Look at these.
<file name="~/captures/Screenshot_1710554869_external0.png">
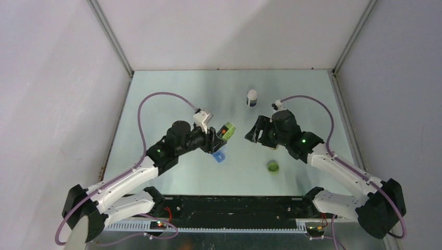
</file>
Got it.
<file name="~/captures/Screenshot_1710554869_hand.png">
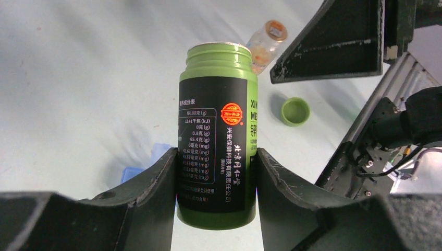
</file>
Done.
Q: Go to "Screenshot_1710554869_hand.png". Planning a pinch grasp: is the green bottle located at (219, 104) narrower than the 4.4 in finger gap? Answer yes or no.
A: yes
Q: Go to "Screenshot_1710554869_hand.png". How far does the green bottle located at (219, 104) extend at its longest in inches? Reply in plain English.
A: In real life, the green bottle located at (219, 104) is about 4.0 in long.
